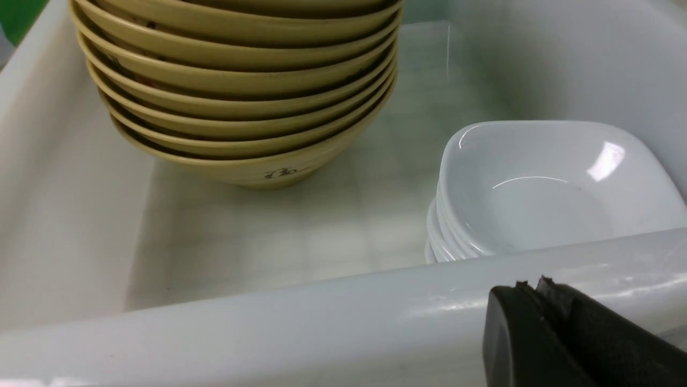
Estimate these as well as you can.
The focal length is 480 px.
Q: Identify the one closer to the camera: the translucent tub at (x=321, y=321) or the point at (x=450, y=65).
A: translucent tub at (x=321, y=321)
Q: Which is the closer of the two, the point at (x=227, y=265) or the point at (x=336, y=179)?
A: point at (x=227, y=265)
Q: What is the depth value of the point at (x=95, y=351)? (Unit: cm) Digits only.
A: 14.8
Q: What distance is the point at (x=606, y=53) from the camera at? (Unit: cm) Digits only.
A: 33.7
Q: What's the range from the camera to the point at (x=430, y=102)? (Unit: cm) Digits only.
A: 47.3
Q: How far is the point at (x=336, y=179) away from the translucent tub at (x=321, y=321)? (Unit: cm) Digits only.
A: 26.2
